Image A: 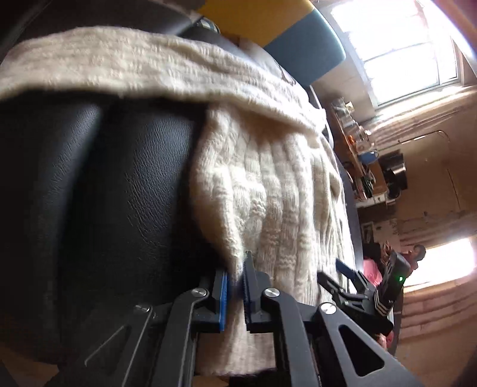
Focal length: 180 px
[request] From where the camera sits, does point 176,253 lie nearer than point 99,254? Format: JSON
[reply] {"estimate": false}
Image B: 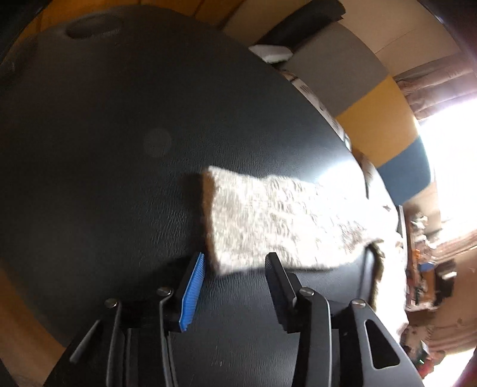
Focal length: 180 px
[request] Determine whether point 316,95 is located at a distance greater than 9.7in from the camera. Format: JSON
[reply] {"estimate": true}
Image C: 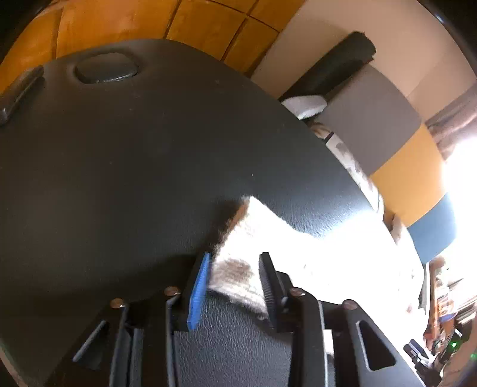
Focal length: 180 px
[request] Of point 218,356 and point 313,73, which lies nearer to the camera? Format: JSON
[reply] {"estimate": "point 218,356"}
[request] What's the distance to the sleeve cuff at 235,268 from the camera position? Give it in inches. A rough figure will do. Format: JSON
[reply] {"estimate_in": 5}
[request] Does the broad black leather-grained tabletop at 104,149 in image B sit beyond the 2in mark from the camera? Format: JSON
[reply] {"estimate": true}
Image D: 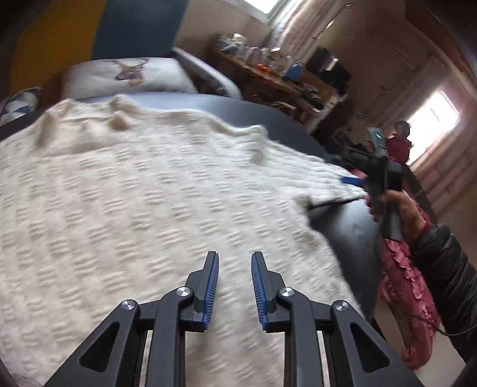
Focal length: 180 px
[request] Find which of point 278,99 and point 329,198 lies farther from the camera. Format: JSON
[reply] {"estimate": "point 278,99"}
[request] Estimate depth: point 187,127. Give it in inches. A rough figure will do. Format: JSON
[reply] {"estimate_in": 9}
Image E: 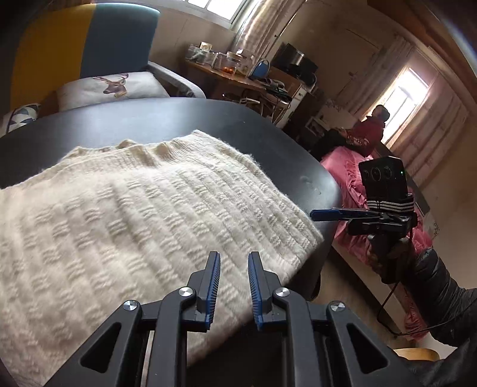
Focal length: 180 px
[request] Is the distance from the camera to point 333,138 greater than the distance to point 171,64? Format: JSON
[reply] {"estimate": true}
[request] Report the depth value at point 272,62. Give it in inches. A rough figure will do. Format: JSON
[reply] {"estimate_in": 64}
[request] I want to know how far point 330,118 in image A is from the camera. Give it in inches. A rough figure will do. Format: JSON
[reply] {"estimate_in": 44}
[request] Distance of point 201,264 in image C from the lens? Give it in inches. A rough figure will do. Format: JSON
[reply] {"estimate_in": 4}
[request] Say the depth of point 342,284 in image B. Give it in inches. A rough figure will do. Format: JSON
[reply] {"estimate_in": 8}
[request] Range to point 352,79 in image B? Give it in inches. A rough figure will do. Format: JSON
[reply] {"estimate_in": 21}
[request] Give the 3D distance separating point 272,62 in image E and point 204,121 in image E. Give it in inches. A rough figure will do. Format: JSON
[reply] {"estimate_in": 78}
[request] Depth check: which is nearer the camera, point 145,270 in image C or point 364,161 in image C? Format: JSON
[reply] {"estimate": "point 145,270 in image C"}
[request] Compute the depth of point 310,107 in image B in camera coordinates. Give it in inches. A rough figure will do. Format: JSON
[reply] {"estimate_in": 12}
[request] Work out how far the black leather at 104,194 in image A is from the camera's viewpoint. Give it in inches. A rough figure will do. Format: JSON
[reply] {"estimate_in": 4}
